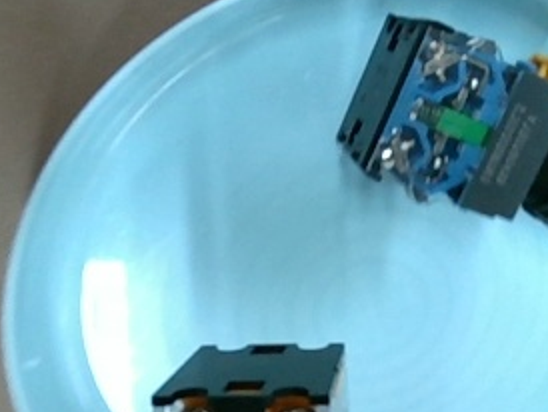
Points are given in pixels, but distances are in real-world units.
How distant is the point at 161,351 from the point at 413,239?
0.074 m

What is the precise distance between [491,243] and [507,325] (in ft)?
0.093

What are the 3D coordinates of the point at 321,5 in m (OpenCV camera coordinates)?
(0.011, -0.044, 0.176)

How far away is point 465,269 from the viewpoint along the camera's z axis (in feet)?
0.696

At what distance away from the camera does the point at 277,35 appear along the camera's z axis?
179 millimetres

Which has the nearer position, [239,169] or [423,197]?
[423,197]

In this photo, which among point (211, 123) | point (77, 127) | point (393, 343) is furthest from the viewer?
point (393, 343)

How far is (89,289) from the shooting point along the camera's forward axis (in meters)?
0.197

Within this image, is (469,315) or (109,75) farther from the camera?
(469,315)

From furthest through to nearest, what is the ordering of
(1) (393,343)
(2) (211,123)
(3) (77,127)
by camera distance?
(1) (393,343), (2) (211,123), (3) (77,127)

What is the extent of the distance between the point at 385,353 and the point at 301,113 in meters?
0.075

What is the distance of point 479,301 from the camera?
0.711ft

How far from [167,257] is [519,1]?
4.05 inches

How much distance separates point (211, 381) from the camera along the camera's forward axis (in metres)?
0.133

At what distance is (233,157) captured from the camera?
0.191 m

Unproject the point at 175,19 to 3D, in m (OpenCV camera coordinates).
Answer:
(-0.022, -0.041, 0.181)

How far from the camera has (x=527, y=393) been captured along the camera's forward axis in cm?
23.2

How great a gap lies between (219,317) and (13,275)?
0.184 feet

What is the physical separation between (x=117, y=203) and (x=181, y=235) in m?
0.018

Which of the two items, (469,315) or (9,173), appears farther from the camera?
(469,315)

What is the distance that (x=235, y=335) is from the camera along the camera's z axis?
0.209 m

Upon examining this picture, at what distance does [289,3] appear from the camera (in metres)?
0.172

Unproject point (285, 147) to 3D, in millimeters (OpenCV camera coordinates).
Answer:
(3, -14, 192)
